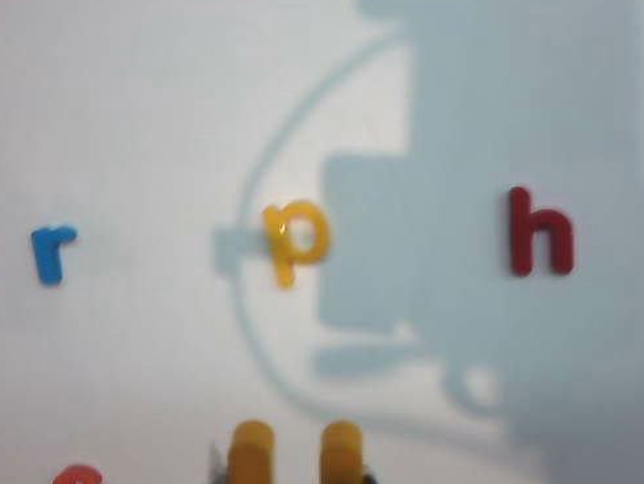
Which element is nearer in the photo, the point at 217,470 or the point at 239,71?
the point at 239,71

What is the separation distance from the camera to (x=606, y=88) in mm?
196

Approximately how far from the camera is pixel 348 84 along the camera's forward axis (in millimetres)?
212

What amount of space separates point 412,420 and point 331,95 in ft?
0.420

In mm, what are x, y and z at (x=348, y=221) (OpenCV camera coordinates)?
(10, -8, 221)

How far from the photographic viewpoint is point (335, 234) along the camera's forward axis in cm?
22.3

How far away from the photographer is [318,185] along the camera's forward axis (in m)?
0.221

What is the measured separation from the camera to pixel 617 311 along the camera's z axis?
0.688 feet

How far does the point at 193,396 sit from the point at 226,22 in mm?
146

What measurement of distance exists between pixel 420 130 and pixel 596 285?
0.084m

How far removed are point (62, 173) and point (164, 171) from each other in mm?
42

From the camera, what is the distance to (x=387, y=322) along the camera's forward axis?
226 mm

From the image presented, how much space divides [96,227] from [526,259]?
165 millimetres

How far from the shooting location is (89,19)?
0.224m

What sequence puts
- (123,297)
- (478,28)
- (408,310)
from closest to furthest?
(478,28) < (408,310) < (123,297)

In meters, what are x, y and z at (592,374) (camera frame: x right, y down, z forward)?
(0.100, 0.049, 0.216)

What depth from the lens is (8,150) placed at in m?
0.241

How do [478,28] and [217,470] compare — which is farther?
[217,470]

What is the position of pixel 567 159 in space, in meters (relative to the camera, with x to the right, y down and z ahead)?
(0.084, -0.028, 0.203)

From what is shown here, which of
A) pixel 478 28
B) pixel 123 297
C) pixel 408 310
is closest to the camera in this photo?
pixel 478 28

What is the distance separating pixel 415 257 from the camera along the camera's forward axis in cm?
21.9

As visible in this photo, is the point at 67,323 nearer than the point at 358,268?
No

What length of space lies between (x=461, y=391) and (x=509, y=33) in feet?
0.427
